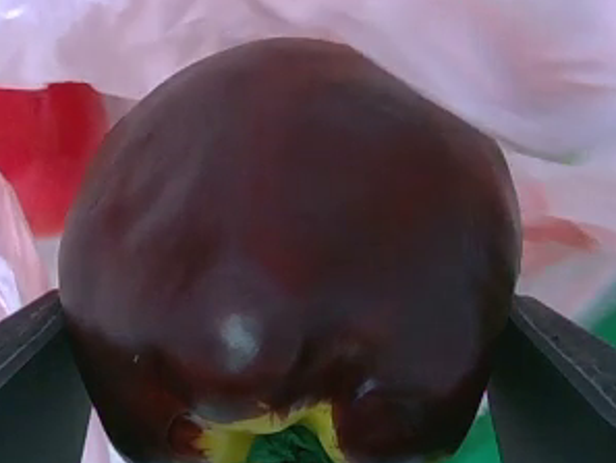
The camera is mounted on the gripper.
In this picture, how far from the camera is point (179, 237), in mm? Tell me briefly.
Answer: Point (179, 237) has a depth from the camera of 101mm.
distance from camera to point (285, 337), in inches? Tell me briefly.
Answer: Measured from the camera, point (285, 337) is 3.9in away.
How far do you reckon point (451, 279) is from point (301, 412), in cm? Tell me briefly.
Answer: The actual distance between point (451, 279) and point (301, 412) is close to 2.5cm.
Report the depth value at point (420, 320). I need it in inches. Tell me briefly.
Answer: Seen from the camera, point (420, 320) lies at a depth of 4.1in.
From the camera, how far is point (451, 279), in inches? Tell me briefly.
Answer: In this image, the depth of point (451, 279) is roughly 4.2in.
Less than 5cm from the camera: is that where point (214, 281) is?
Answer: No
